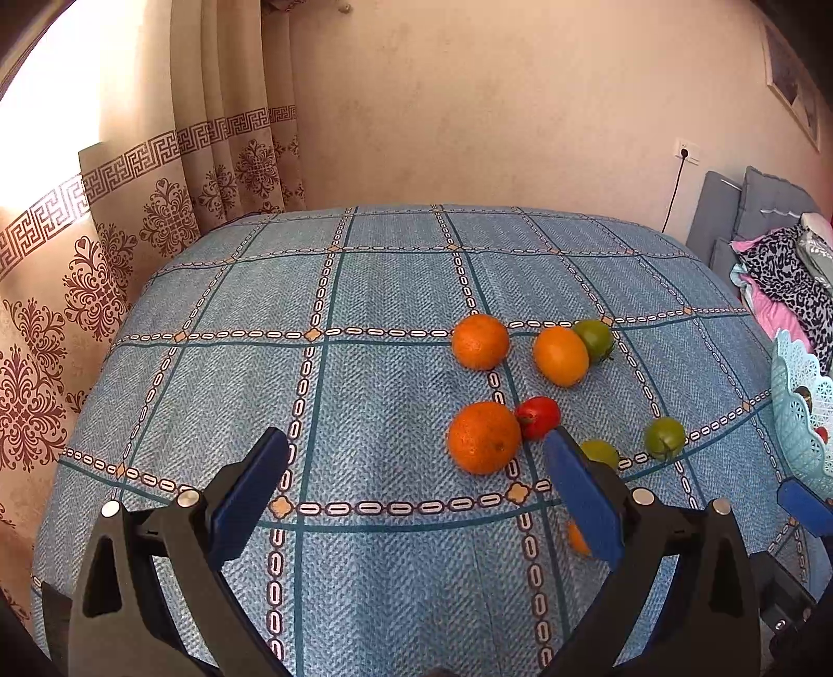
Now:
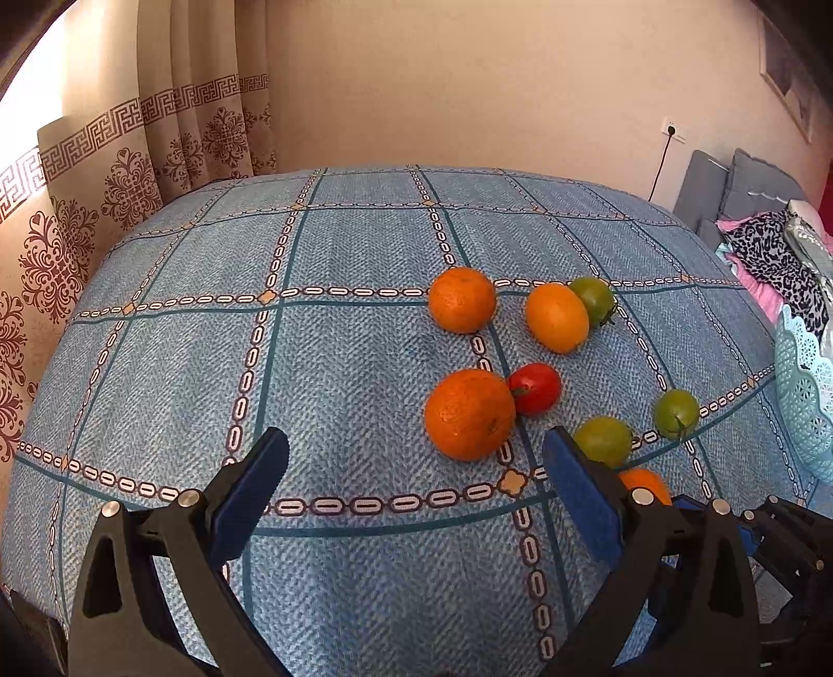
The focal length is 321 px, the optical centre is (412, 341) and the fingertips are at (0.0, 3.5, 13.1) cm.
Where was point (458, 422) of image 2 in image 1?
[474, 444]
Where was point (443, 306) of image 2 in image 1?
[464, 349]
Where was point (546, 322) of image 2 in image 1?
[551, 361]
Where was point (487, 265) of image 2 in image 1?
[503, 308]
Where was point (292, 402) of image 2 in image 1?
[339, 425]
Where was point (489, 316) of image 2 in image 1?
[503, 355]
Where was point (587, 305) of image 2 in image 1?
[587, 345]
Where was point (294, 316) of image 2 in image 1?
[339, 353]
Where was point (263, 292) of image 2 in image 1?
[309, 330]
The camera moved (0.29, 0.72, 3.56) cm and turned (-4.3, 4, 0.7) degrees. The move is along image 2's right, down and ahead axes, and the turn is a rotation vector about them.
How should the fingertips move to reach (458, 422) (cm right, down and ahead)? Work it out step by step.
Match in image 1: (474, 444)
Lens distortion: small
Without the rotation = (474, 444) rotated by (4.3, -4, -0.7) degrees = (451, 416)
Disparity in x = 451 - 458 = -7 px, too small to triangulate
Depth by eye: about 11.5 cm
Right of the camera = (x - centre x) * depth / focal length = (458 - 412) * 11.5 / 321 = 1.6 cm
Down from the camera = (y - centre y) * depth / focal length = (422 - 341) * 11.5 / 321 = 2.9 cm
Offset = (right, down, depth) - fingertips = (1.6, 2.9, 11.5) - (0.0, 3.5, 13.1) = (1.6, -0.6, -1.6) cm
Would the fingertips close on that exact spot? yes
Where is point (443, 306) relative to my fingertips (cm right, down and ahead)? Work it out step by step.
Match in image 1: (464, 349)
Lens distortion: small
Without the rotation = (464, 349) rotated by (4.3, -4, -0.7) degrees = (441, 324)
Disparity in y = 324 - 306 = 18 px
Pixels from centre = 324 - 341 = -17 px
Depth = (focal length * move down - pixels from centre * move ahead) / disparity = (321 * 0.72 - (-17) * 3.56) / 18 = (231.12 - (-60.52)) / 18 = 291.64 / 18 = 16.2 cm
Right of the camera = (x - centre x) * depth / focal length = (443 - 412) * 16.2 / 321 = 1.6 cm
Down from the camera = (y - centre y) * depth / focal length = (306 - 341) * 16.2 / 321 = -1.8 cm
Offset = (right, down, depth) - fingertips = (1.6, -1.8, 16.2) - (0.0, 3.5, 13.1) = (1.6, -5.3, 3.1) cm
Would the fingertips close on that exact spot? no
